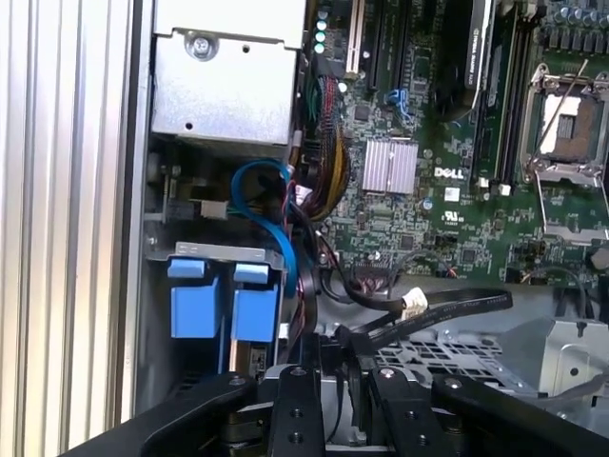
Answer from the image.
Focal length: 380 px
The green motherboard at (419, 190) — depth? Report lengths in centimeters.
~32.2 centimetres
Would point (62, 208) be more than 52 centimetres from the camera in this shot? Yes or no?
no
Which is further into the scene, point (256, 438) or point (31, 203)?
point (31, 203)
